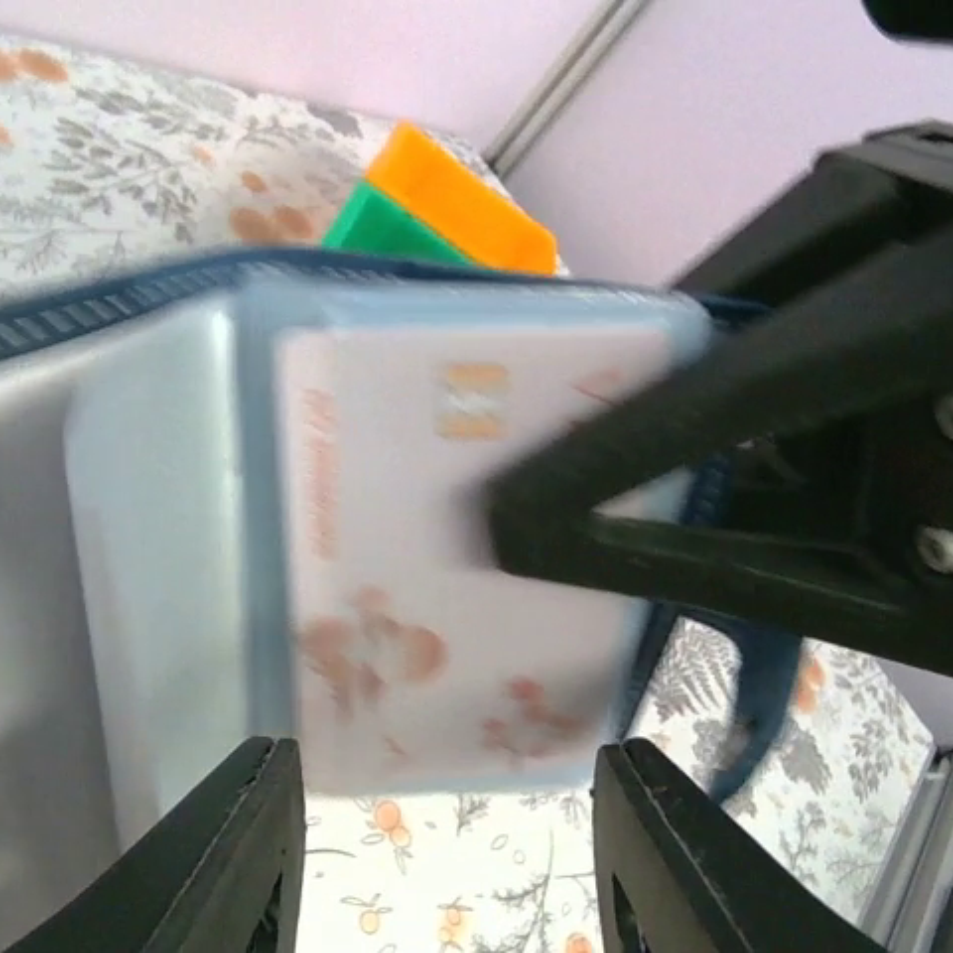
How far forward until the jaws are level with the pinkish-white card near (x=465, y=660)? ~4.6 cm
